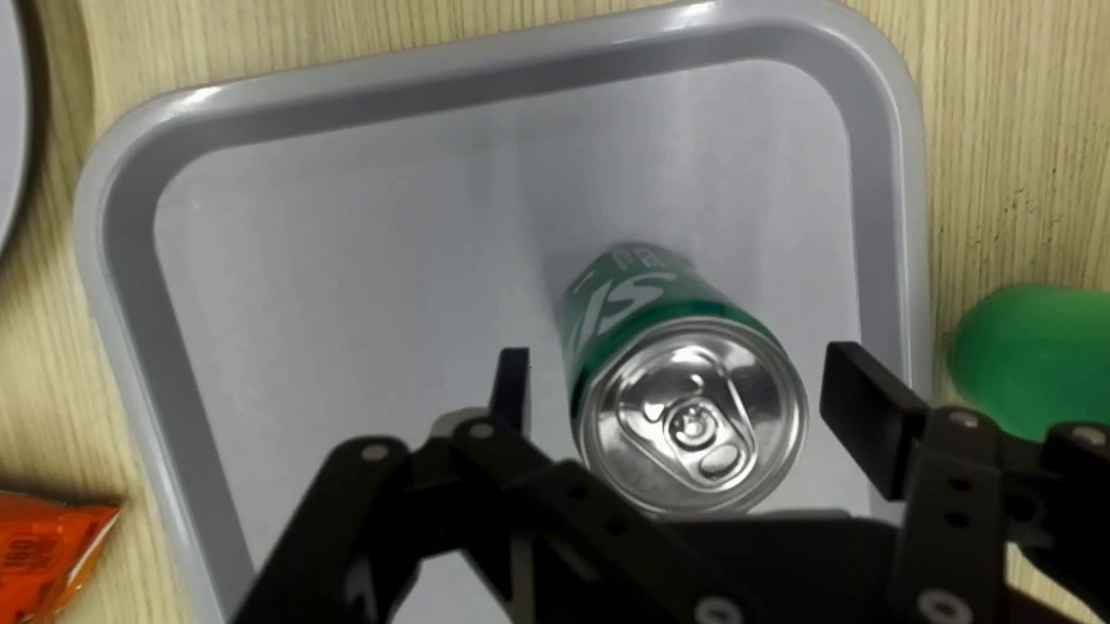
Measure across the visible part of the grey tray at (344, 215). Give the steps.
True span ≈ 30.8 cm
Opposite edges: (117, 381), (921, 121)
Apparent span = sqrt((921 - 117)^2 + (381 - 121)^2) = 845 px
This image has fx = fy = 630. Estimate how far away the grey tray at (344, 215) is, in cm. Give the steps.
Distance from the camera = focal length * true span / apparent span = 630 * 30.8 / 845 = 23.0 cm
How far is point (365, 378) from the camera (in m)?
0.255
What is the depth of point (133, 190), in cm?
22.9
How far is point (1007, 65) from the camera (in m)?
0.234
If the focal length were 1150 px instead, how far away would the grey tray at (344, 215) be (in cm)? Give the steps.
Distance from the camera = focal length * true span / apparent span = 1150 * 30.8 / 845 = 41.9 cm
